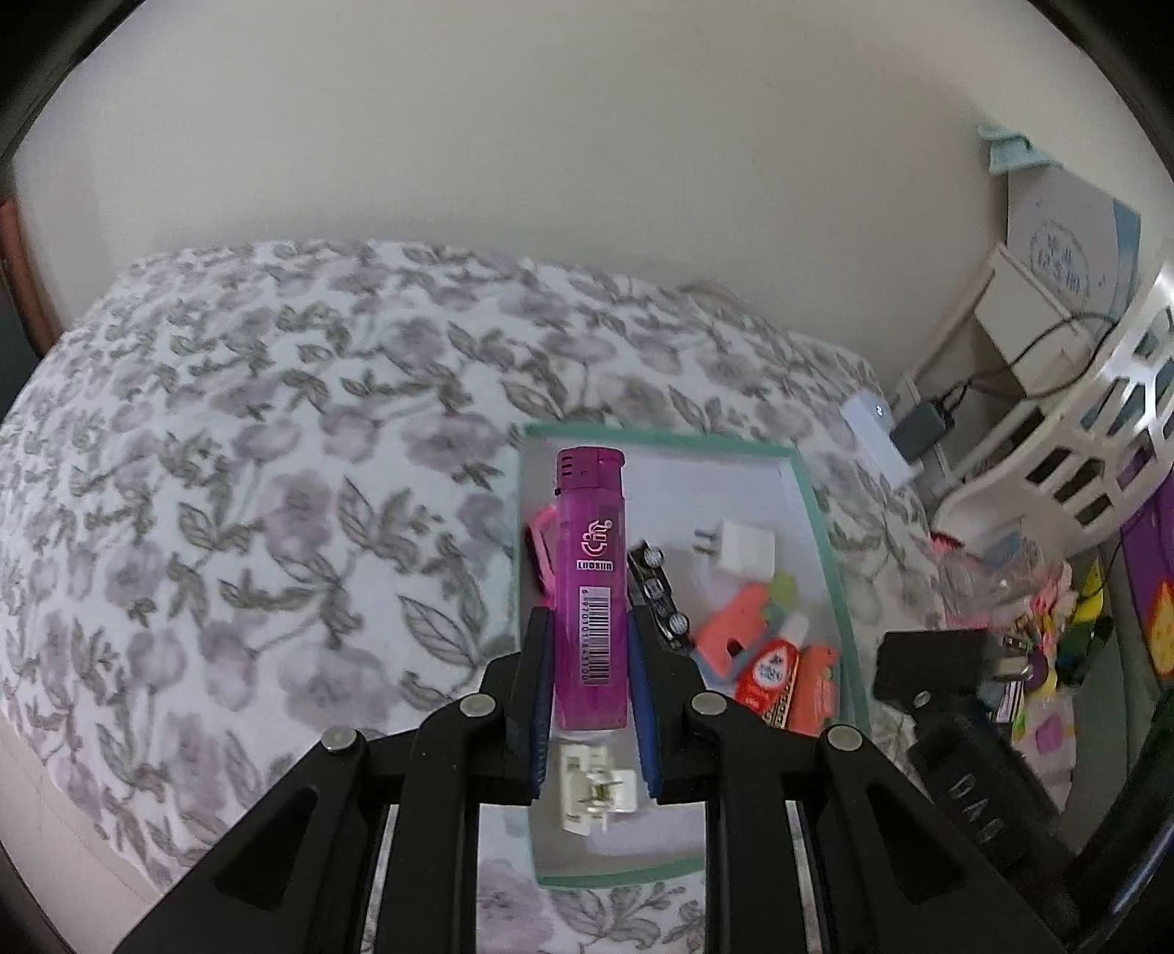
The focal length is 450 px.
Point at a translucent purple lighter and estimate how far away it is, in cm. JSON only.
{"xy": [588, 551], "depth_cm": 12.4}
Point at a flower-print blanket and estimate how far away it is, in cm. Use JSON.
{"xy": [258, 475], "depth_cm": 28.9}
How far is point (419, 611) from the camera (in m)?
0.27
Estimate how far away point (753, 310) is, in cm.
54.9
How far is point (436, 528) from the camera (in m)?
0.30
